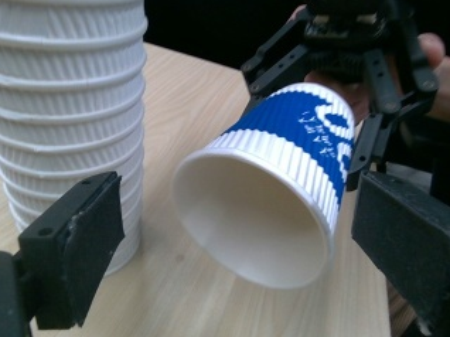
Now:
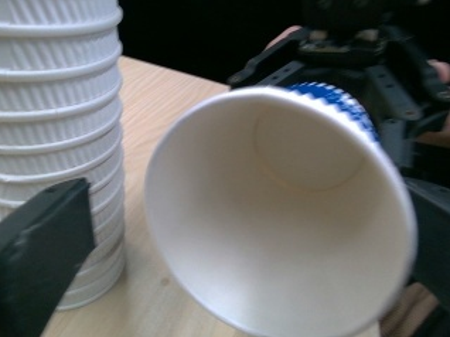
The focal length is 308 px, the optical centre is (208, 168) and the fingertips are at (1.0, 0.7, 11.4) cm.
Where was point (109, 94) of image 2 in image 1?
[135, 67]
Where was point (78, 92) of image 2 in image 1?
[108, 63]
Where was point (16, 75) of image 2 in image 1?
[51, 44]
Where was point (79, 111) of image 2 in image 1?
[108, 82]
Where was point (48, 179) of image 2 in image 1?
[76, 149]
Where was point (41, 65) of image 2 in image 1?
[75, 35]
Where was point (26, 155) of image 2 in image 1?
[56, 125]
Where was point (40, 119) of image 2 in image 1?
[71, 89]
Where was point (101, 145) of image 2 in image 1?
[126, 118]
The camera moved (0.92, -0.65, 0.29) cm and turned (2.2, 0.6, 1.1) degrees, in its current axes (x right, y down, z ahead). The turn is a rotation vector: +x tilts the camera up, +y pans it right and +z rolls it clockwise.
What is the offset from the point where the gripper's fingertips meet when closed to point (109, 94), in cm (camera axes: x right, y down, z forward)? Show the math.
Same point in image 1: (135, 67)
Lens distortion: small
Corrected for the turn = (135, 67) rotated by (-2.2, -0.6, -1.1) degrees = (131, 81)
Shift in x = 131 − 109 = 22 px
Pixels from centre = 131 − 208 = -77 px
Depth = (focal length × move right − pixels from centre × move ahead) / shift = (308 × 0.92 − (-77) × 0.29) / 22 = (283.36 − (-22.33)) / 22 = 305.69 / 22 = 13.9 cm
Right of the camera = (x − centre x) × depth / focal length = (109 − 208) × 13.9 / 308 = -4.5 cm
Down from the camera = (y − centre y) × depth / focal length = (94 − 168) × 13.9 / 308 = -3.3 cm
From the fingertips = (right, down, depth) − fingertips = (-4.5, -3.3, 13.9) − (1.0, 0.7, 11.4) = (-5.5, -4.0, 2.5) cm
If I closed now, would that point be between the fingertips? no
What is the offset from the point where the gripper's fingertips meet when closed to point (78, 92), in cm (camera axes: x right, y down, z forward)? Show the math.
Same point in image 1: (108, 63)
Lens distortion: small
Corrected for the turn = (108, 63) rotated by (-2.2, -0.6, -1.1) degrees = (104, 78)
Shift in x = 104 − 78 = 26 px
Pixels from centre = 104 − 208 = -104 px
Depth = (focal length × move right − pixels from centre × move ahead) / shift = (308 × 0.92 − (-104) × 0.29) / 26 = (283.36 − (-30.16)) / 26 = 313.52 / 26 = 12.1 cm
Right of the camera = (x − centre x) × depth / focal length = (78 − 208) × 12.1 / 308 = -5.1 cm
Down from the camera = (y − centre y) × depth / focal length = (92 − 168) × 12.1 / 308 = -3.0 cm
From the fingertips = (right, down, depth) − fingertips = (-5.1, -3.0, 12.1) − (1.0, 0.7, 11.4) = (-6.1, -3.7, 0.7) cm
If I closed now, would that point be between the fingertips? no
